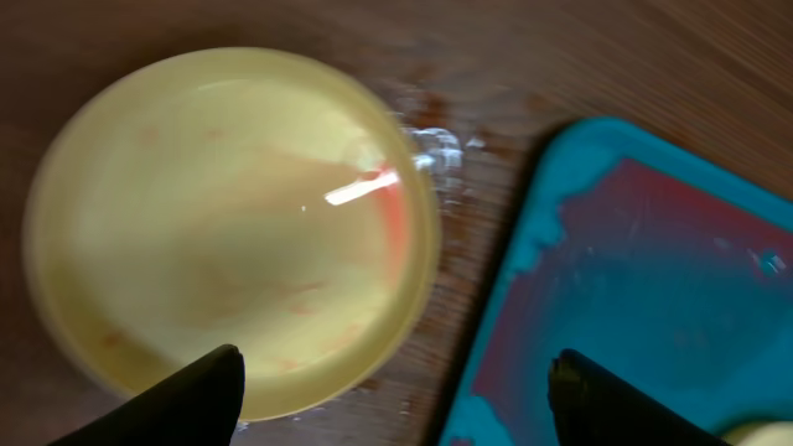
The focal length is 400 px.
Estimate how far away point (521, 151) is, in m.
0.257
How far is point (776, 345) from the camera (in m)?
0.348
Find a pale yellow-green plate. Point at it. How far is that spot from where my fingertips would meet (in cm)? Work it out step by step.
Where the fingertips would meet: pixel (395, 367), depth ≈ 9.5 cm
Pale yellow-green plate: pixel (232, 218), depth ≈ 21.0 cm
Forward = object depth − fingertip depth = 21.0 − 9.5 = 11.5 cm
Right of the fingertips ≈ -8.6 cm
Down from the fingertips ≈ -3.7 cm
Distance = √(forward² + right² + down²) = √(11.5² + (-8.6)² + (-3.7)²) = 14.8 cm
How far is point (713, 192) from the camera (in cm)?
30.2
